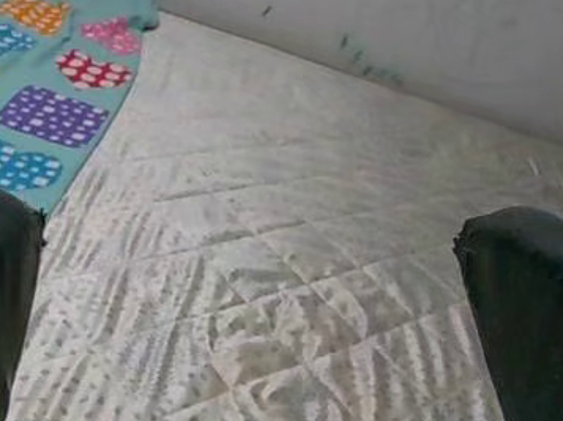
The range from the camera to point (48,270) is 62 cm.
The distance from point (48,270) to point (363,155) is 62 cm.
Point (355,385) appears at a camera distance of 64 cm.
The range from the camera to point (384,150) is 114 cm.
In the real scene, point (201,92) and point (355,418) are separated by 65 cm, point to point.
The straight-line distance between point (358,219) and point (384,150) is 27 cm.
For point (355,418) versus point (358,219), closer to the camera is point (355,418).
